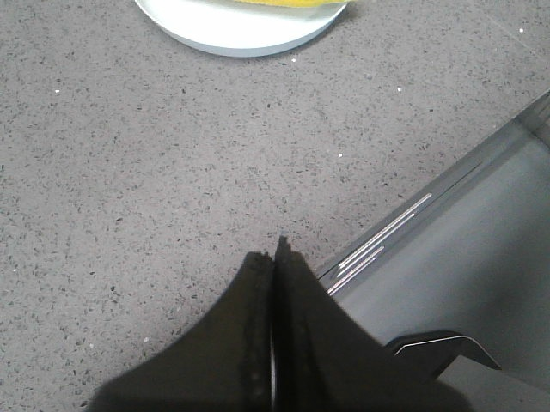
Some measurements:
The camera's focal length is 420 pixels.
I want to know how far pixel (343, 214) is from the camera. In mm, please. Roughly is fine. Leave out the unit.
266
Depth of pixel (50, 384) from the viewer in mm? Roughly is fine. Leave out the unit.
222
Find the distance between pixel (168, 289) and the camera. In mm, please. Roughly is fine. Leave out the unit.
244
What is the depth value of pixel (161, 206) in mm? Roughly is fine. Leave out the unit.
266
